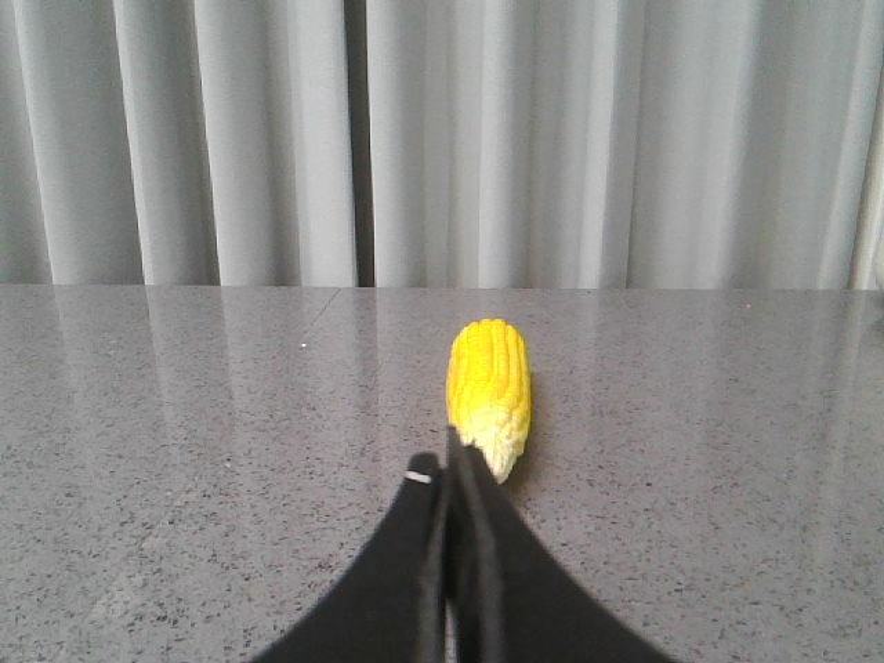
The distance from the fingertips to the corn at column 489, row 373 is 26cm.
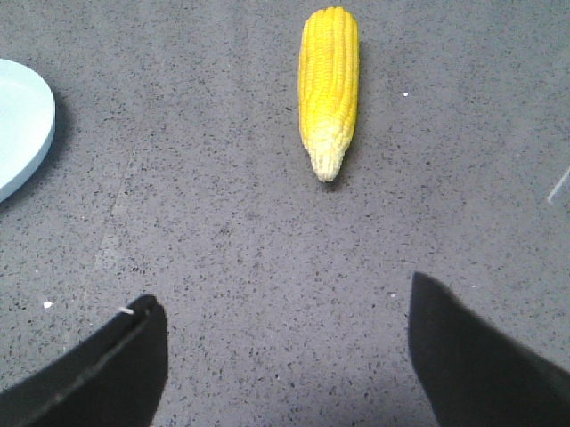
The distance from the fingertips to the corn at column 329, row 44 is 30cm.
